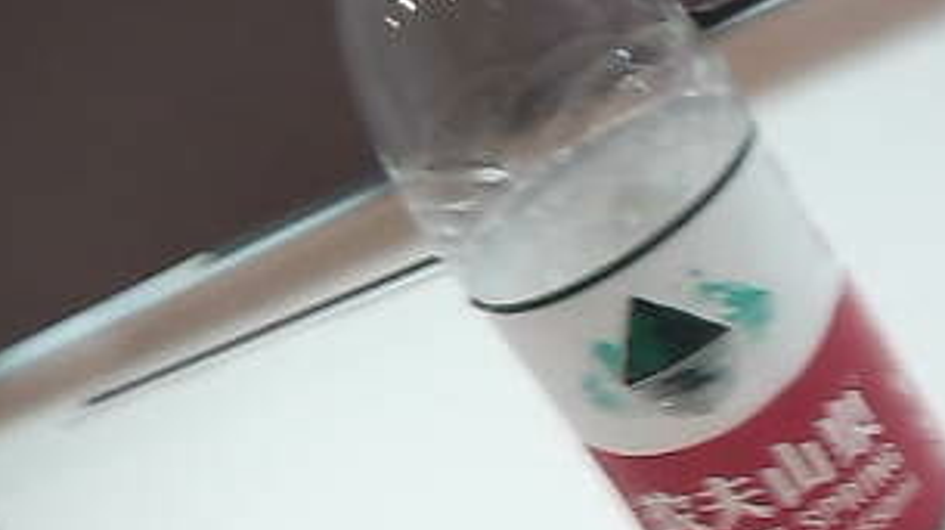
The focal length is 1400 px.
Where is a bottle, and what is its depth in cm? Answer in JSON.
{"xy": [571, 147], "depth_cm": 25.1}
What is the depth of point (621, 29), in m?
0.249
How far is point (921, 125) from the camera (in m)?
0.526
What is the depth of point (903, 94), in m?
0.557
